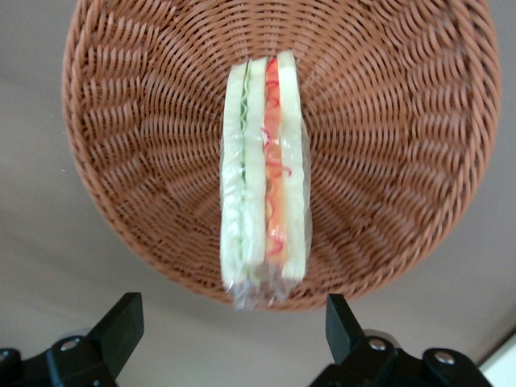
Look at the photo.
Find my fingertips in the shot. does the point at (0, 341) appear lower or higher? lower
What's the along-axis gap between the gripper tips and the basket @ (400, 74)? 0.085m
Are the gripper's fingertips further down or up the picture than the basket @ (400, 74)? down
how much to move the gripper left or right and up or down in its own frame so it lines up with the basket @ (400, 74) right: 0.115m and up: 0.130m
